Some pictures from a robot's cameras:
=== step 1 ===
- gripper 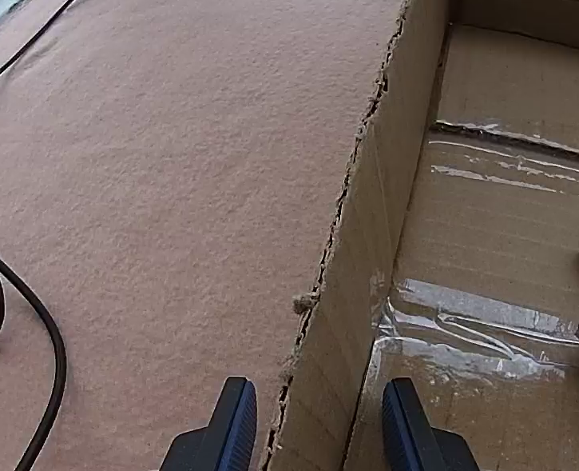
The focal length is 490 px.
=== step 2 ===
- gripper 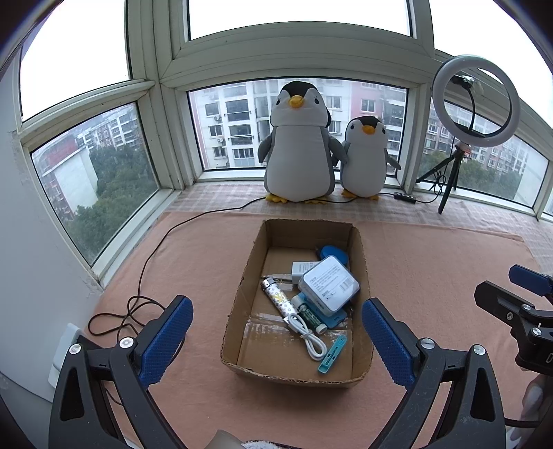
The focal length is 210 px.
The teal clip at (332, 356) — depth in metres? About 0.230 metres
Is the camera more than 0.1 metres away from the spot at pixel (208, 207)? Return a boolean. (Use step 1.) True
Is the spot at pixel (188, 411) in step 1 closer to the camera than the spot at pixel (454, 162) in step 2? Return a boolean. True
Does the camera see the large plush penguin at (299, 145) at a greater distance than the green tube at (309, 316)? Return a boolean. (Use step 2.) True
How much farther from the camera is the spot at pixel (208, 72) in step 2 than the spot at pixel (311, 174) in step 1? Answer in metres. 0.230 metres
